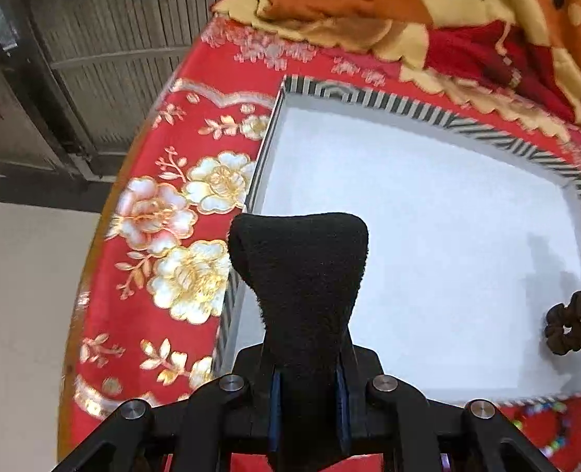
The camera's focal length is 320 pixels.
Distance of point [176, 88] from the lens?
About 25.8 cm from the camera.
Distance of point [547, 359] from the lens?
About 18.8 cm from the camera.
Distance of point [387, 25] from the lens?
About 30.9 cm from the camera.
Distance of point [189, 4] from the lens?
About 53.5 cm from the camera.
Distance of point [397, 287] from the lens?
About 20.8 cm from the camera.
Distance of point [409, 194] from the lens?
About 24.0 cm from the camera.
